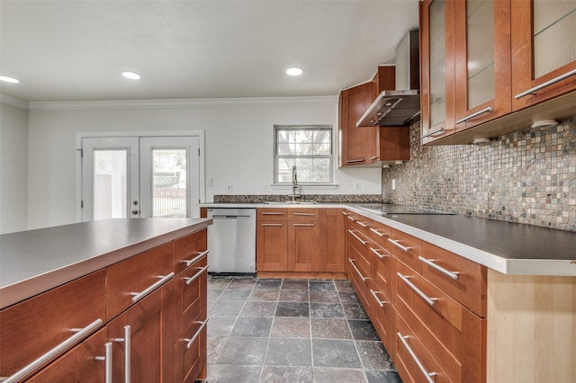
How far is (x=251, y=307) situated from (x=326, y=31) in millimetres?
2542

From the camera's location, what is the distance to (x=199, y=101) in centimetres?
376

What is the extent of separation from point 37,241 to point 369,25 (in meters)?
2.44

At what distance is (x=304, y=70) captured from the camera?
2816 millimetres

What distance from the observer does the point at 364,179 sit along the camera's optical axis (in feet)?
12.1

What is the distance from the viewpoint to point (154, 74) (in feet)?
9.57

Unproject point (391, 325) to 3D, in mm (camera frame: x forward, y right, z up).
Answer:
(1518, 621, -806)

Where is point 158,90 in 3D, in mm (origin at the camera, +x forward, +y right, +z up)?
(3402, -1746, 1369)

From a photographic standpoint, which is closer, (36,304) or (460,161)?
(36,304)

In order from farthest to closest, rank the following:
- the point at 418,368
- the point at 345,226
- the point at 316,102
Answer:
the point at 316,102 > the point at 345,226 > the point at 418,368

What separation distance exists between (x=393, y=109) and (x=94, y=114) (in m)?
4.30

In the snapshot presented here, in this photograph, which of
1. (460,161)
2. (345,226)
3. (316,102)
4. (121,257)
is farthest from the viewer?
(316,102)

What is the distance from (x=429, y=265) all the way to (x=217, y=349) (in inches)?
59.9

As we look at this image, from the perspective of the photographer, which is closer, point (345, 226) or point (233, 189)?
point (345, 226)

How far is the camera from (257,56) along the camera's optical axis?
8.25ft

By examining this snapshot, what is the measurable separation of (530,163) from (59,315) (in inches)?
76.0

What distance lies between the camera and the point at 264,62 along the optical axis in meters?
2.64

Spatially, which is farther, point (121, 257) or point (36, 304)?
point (121, 257)

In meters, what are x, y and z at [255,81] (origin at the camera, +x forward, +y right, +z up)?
(3.12, -0.41, 1.36)

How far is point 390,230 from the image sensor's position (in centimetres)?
153

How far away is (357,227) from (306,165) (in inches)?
62.2

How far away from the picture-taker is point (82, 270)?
63 cm

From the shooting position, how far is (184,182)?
3.83 metres
